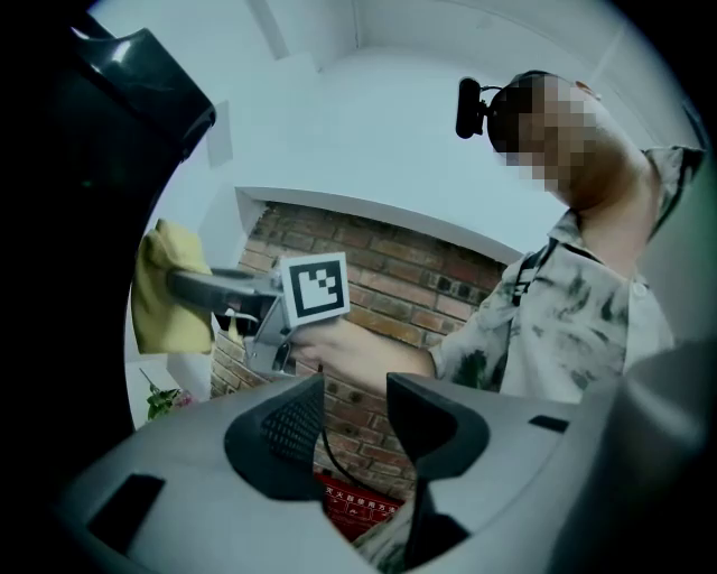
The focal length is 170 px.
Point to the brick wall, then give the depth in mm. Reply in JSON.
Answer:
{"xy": [381, 279], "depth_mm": 512}

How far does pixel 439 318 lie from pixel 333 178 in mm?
511

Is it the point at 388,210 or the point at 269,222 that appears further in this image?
the point at 269,222

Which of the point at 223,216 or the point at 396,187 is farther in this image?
the point at 223,216

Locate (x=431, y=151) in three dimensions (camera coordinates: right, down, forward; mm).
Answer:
(223, -401, 410)

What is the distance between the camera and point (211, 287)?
5.03 inches

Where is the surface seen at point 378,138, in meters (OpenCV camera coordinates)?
(0.064, -0.467, 0.440)

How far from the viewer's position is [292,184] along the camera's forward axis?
1.481 feet

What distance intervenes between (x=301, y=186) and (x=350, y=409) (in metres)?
0.70

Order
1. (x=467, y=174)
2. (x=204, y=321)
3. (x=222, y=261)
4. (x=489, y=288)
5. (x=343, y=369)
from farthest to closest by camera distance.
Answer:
1. (x=222, y=261)
2. (x=489, y=288)
3. (x=467, y=174)
4. (x=343, y=369)
5. (x=204, y=321)

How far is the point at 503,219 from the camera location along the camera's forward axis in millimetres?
356

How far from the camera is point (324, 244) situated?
563 millimetres

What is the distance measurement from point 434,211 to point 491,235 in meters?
0.16

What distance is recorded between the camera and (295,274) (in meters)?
0.15

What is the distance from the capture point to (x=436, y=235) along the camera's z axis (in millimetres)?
453

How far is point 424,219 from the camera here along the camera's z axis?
1.322 feet

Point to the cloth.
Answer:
(167,321)

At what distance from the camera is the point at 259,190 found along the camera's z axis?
0.50 meters

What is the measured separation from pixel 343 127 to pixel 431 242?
1.683 ft
